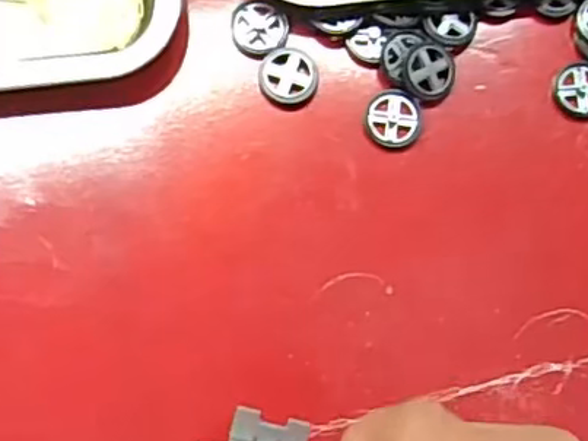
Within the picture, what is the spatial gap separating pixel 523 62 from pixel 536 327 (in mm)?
131

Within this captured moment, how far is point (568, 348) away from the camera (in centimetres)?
37.4

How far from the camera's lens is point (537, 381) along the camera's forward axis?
0.37 metres

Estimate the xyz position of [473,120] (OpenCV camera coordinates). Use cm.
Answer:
(8.7, -4.8, 39.1)

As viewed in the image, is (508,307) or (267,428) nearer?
(267,428)

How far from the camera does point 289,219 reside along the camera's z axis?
0.38 meters

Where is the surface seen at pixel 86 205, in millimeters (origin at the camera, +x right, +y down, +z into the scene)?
(-94, -7, 382)

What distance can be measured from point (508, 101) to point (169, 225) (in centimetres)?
17.3

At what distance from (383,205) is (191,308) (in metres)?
0.10

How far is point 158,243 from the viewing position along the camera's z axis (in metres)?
0.38

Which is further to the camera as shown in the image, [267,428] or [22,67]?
[22,67]

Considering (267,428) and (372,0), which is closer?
(267,428)

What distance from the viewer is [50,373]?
0.37m

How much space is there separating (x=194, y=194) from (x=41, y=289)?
8.0 cm

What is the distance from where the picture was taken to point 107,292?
374 mm

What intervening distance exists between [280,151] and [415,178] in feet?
0.21

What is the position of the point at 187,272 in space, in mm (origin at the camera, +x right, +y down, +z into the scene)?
(-48, 24, 377)

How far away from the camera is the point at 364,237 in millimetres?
384

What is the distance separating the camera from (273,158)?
0.39 metres

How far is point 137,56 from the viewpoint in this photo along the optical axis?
0.38 m

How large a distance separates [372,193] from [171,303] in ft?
0.35
